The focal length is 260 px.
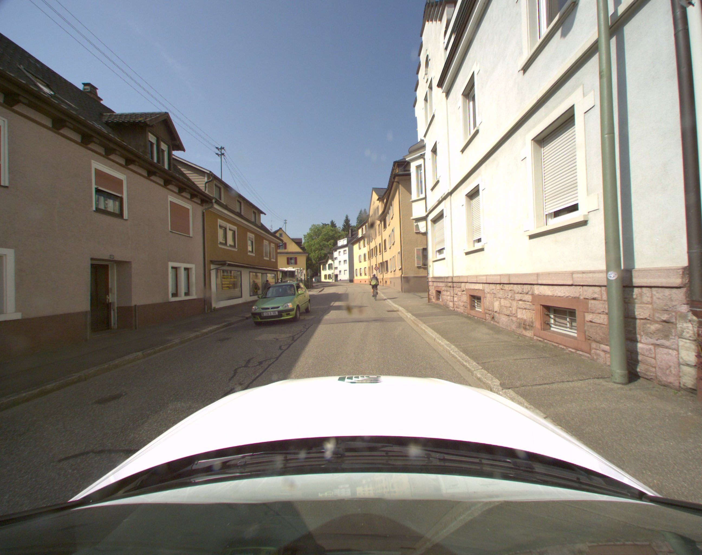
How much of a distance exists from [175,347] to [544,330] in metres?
8.69

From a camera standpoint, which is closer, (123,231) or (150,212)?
(123,231)

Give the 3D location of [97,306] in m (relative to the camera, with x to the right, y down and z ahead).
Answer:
(-7.78, 0.90, 7.92)

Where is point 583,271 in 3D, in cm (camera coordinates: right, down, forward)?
(341, -7, 394)

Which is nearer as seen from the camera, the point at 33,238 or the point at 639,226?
the point at 639,226

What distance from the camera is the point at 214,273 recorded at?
13554mm

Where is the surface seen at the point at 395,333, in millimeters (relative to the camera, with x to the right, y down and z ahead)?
(1038, 1516, 6988)

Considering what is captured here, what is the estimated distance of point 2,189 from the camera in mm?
5326

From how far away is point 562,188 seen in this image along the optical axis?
4636 millimetres

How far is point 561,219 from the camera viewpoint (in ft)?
15.7

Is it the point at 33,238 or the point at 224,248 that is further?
the point at 224,248

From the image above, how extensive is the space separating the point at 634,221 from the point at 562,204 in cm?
154

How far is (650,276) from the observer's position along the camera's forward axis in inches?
119

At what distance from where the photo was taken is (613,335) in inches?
126

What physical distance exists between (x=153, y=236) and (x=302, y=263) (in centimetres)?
3821

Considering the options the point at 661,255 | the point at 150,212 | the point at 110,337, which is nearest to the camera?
the point at 661,255

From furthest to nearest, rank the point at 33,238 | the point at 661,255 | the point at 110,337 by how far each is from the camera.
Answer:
the point at 110,337 → the point at 33,238 → the point at 661,255

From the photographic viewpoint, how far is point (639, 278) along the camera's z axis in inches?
124

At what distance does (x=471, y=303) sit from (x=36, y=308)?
36.5ft

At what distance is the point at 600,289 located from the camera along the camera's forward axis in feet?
11.2

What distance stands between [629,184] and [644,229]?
589 millimetres

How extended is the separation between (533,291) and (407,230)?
17.5 m

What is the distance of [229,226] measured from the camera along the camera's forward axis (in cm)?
1541
